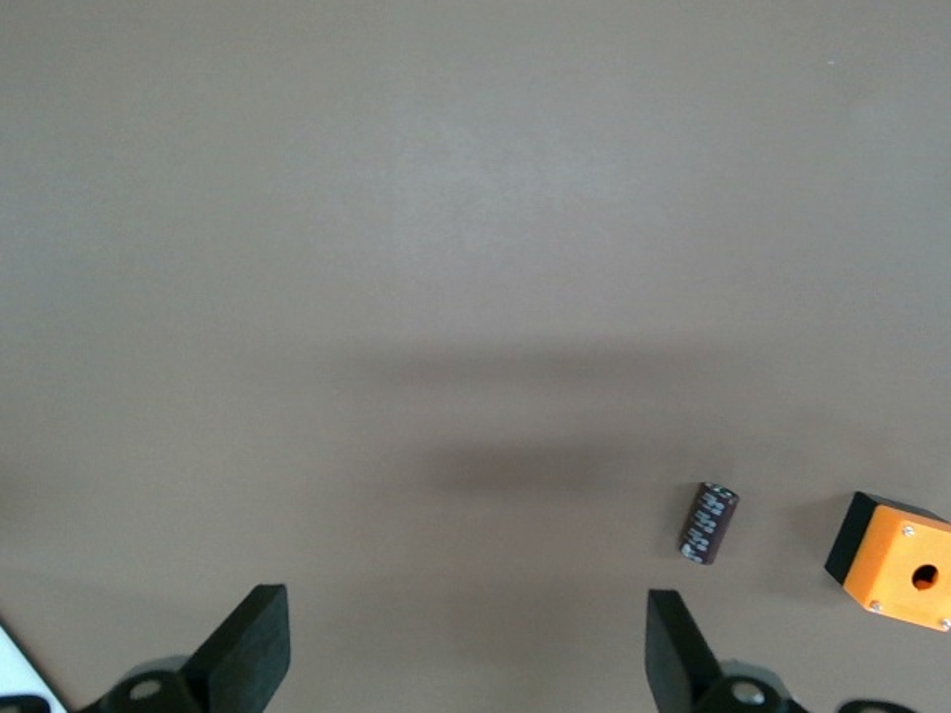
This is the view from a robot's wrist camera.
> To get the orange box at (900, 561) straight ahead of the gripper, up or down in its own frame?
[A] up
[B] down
B
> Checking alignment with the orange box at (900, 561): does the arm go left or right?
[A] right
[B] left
A
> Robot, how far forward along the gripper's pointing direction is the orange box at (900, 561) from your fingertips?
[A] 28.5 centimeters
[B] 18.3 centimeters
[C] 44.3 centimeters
A
